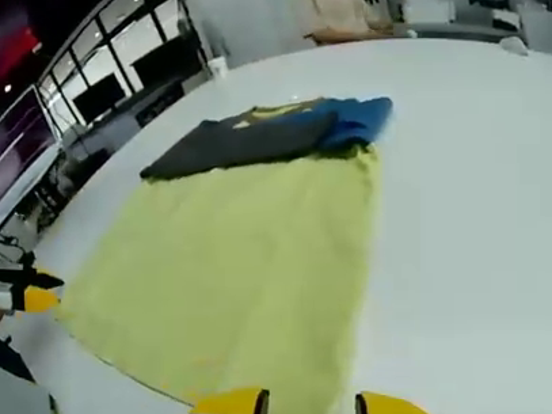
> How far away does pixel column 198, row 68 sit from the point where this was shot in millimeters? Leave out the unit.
2557
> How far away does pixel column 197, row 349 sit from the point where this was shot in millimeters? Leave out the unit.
171
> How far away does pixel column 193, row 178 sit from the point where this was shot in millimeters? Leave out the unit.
370
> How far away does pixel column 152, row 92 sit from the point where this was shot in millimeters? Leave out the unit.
2180
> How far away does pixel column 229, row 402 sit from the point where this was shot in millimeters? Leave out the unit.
81
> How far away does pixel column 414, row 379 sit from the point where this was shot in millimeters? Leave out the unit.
115
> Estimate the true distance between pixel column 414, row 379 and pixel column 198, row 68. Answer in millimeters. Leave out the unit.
2981
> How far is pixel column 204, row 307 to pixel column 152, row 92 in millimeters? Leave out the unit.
2473
